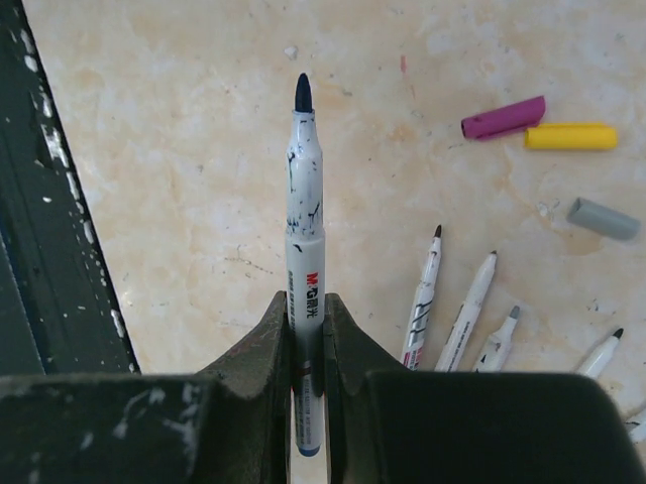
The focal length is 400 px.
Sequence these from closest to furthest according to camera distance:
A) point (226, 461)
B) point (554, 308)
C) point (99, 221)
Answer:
1. point (226, 461)
2. point (554, 308)
3. point (99, 221)

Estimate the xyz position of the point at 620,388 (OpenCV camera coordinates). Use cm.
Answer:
(15.7, 7.6, 20.6)

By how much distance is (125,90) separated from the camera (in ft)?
0.849

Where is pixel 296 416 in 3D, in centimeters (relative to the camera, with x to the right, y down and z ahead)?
(-0.8, 5.3, 12.2)

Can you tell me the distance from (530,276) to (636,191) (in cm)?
6.9

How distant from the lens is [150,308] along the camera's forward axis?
256 millimetres

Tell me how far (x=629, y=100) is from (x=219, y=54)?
0.763ft

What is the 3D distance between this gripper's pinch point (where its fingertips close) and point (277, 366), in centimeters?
6.7

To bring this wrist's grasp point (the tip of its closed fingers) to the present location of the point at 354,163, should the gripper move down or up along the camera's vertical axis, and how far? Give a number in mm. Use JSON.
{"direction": "up", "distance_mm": 68}

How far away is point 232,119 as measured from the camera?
9.64 inches

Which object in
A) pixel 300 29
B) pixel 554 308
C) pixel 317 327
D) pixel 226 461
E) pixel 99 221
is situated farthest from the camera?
pixel 99 221

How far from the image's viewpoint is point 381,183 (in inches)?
8.99

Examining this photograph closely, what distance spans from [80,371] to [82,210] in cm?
10.9

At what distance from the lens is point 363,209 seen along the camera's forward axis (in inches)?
9.06

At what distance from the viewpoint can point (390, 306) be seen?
228 mm

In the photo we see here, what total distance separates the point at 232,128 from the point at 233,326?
0.403ft

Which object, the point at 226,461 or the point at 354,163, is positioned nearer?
the point at 226,461

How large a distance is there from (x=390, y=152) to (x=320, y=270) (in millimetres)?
143

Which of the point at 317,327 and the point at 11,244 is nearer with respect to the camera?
the point at 317,327

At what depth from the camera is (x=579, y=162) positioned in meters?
0.209

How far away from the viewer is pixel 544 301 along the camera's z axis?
213 millimetres

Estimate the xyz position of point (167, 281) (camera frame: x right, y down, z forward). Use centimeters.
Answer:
(-10.0, 2.3, 25.4)

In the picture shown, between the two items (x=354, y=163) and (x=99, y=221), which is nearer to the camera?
(x=354, y=163)

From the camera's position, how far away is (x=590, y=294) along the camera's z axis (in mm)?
208

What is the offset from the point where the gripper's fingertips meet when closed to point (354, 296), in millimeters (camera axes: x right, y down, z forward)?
(22, 10, 83)

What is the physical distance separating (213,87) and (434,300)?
0.187 metres

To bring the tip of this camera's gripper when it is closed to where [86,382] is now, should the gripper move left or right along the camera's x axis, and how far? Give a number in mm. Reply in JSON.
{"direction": "left", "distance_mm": 17}
